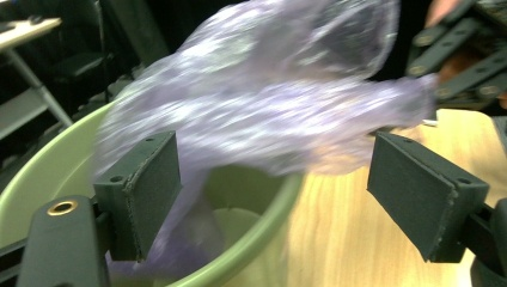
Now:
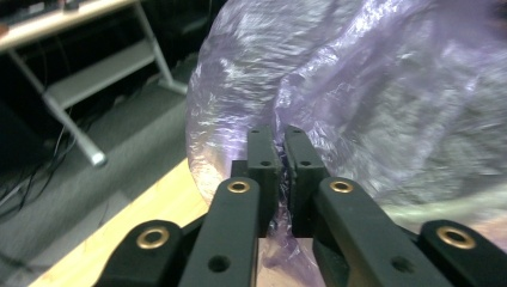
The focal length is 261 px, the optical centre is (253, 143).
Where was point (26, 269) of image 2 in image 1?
out of view
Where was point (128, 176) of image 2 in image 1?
hidden
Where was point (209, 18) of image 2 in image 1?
[104, 58]
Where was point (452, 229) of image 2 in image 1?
on the gripper
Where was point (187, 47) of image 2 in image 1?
[88, 91]
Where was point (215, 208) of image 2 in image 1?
on the gripper
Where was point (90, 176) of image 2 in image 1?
out of view
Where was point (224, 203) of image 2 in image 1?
on the gripper
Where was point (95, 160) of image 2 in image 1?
out of view
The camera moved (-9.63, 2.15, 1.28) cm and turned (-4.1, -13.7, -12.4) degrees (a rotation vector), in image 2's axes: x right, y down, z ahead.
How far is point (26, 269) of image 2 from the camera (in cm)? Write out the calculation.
In image 1: out of view, so can't triangulate
Estimated depth ≈ 109.4 cm
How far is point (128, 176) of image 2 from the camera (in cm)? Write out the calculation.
In image 1: hidden, so can't triangulate
Estimated depth ≈ 140.7 cm
